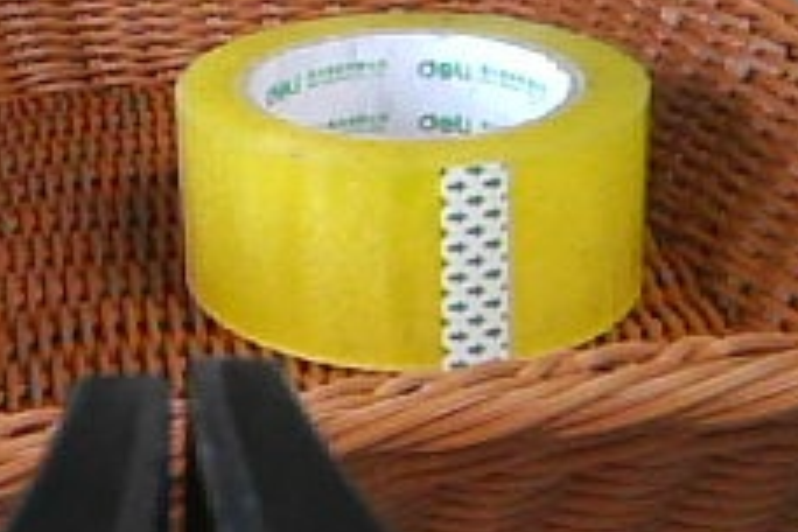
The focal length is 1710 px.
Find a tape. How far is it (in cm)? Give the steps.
Pixel: (411, 187)
Opposite edges: (183, 192), (642, 192)
Size in pixels = 642 − 183 = 459 px
Physical size ≈ 10.2 cm
Depth = focal length × physical size ÷ size in pixels = 1710 × 10.2 ÷ 459 = 38.0 cm
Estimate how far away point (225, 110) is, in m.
0.386
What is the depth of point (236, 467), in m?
0.097
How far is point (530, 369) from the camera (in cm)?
25.9
